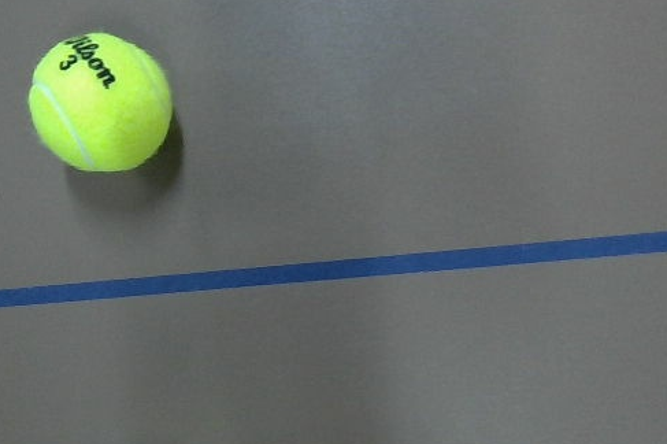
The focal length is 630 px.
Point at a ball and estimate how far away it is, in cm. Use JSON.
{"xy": [100, 93], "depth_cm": 27.1}
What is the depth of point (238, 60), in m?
0.311
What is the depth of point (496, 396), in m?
0.301
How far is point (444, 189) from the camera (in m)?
0.302
